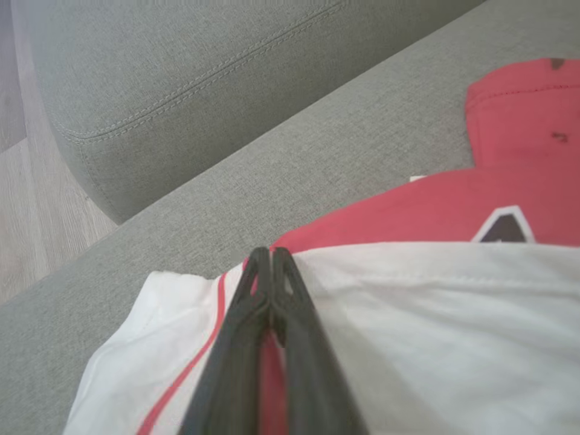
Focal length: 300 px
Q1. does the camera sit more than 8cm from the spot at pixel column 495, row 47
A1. yep

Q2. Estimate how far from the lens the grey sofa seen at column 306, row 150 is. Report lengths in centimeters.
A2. 17.2cm

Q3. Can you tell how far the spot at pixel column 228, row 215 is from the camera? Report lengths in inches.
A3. 6.3in

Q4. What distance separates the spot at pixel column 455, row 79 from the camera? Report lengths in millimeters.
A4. 177mm

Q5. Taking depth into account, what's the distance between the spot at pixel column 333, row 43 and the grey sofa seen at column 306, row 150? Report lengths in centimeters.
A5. 18.1cm

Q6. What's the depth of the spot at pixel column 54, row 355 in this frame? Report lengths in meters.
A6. 0.139m

